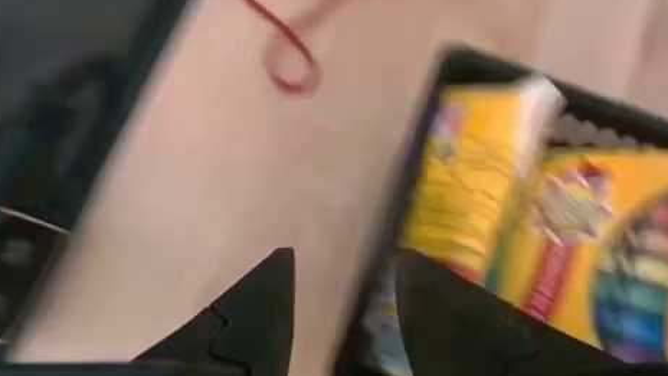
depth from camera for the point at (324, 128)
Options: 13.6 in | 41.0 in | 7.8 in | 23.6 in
7.8 in
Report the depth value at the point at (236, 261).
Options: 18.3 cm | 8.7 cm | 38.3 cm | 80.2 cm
18.3 cm
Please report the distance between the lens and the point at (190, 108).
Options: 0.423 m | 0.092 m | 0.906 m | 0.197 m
0.197 m
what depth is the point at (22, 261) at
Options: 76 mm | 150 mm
150 mm
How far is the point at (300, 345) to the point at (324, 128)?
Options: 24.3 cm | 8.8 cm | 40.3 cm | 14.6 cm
8.8 cm
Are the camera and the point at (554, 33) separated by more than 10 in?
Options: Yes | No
No
